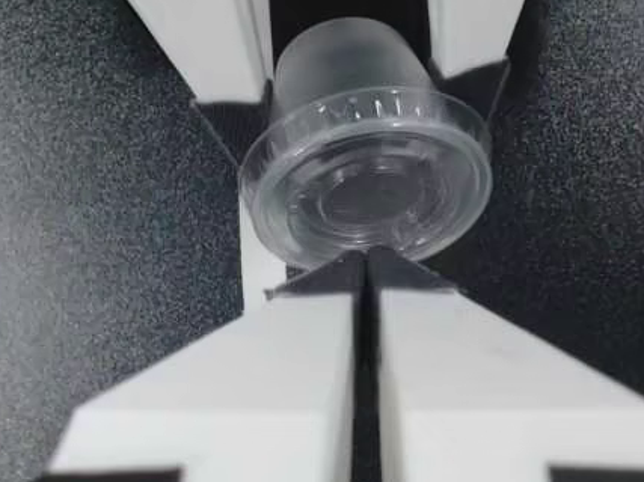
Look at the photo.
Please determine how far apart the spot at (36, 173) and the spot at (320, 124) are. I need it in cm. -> 8.8cm
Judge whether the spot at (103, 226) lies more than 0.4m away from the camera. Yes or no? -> No
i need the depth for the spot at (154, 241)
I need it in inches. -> 7.7in
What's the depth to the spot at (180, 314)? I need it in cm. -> 19.2cm
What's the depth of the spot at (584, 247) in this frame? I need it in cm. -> 18.9cm
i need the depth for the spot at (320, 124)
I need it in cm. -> 13.3cm
